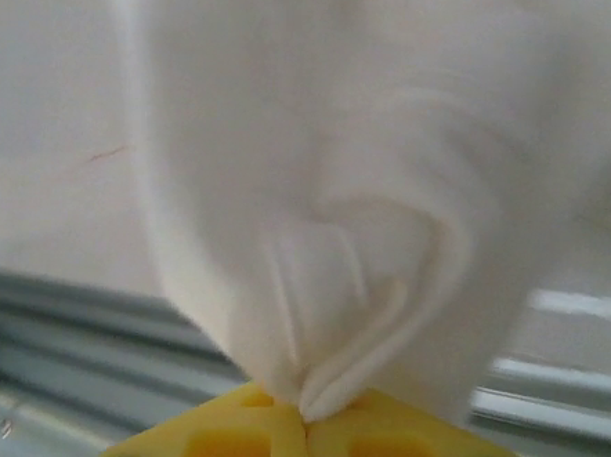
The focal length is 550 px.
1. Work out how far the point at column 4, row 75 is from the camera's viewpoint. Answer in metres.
Maybe 0.27 metres.
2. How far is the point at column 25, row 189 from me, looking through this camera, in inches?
Approximately 11 inches.
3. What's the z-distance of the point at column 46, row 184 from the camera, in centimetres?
About 27 centimetres.
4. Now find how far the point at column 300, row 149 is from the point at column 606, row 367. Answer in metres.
Around 0.11 metres, point to point.
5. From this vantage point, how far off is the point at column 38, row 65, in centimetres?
25 centimetres.
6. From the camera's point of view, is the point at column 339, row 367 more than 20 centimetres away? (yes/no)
No
